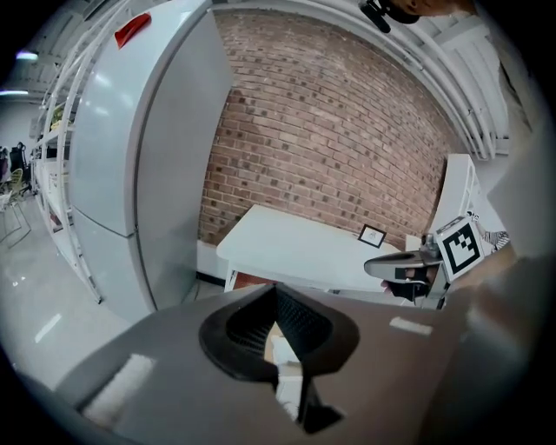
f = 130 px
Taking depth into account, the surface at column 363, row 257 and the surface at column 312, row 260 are 13 in apart.
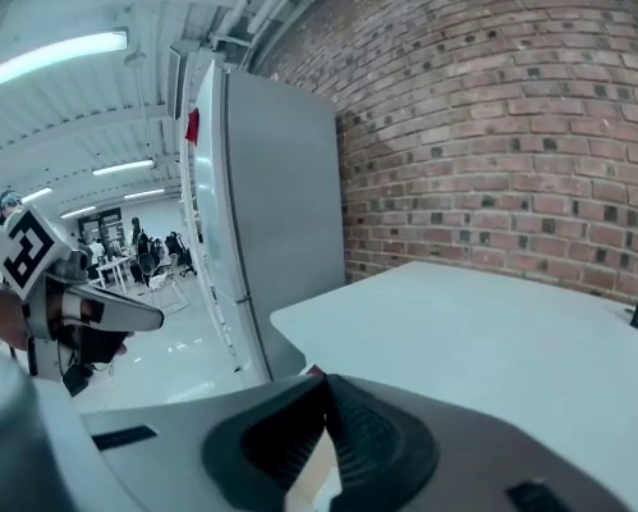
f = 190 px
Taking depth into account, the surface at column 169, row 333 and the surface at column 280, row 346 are 74 in apart.
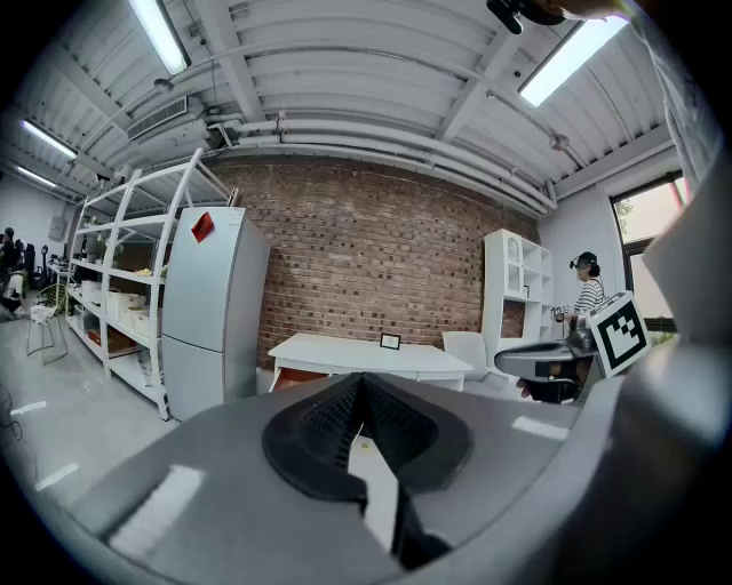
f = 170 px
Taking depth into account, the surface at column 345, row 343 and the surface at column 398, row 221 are 49 in apart.
